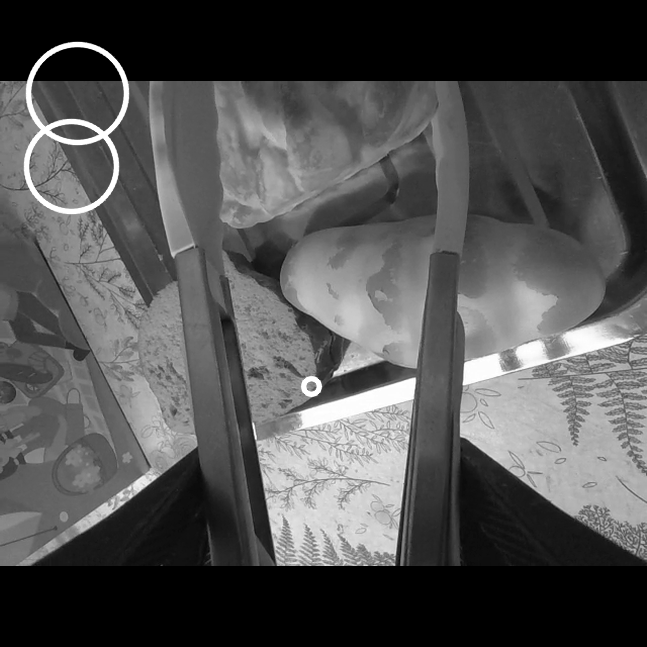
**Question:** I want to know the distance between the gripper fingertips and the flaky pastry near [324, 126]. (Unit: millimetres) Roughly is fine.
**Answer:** 107

